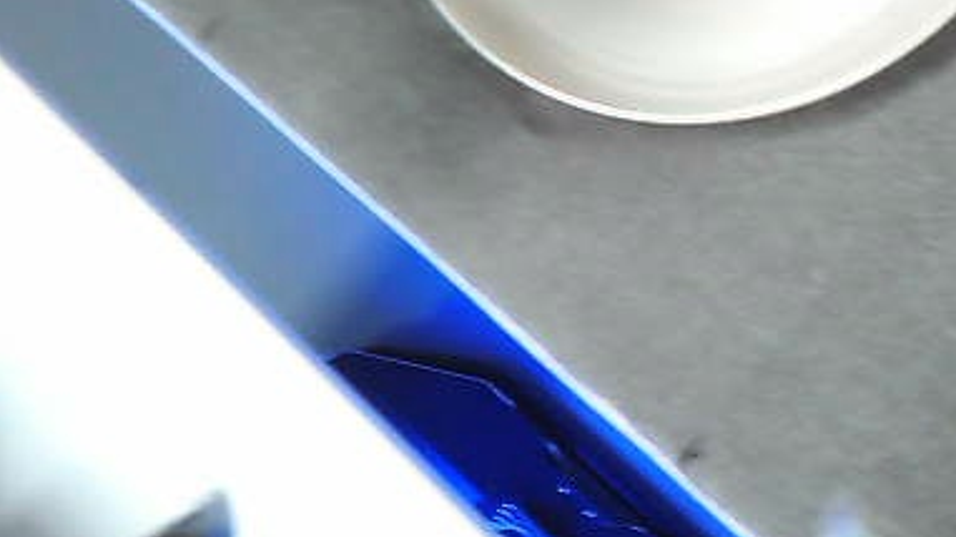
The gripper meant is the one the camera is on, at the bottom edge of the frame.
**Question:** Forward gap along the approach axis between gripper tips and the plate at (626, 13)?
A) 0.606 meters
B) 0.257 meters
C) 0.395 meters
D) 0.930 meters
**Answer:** B

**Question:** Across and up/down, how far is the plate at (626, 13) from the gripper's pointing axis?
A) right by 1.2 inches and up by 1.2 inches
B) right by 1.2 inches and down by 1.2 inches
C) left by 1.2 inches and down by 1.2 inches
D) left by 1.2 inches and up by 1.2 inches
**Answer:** A

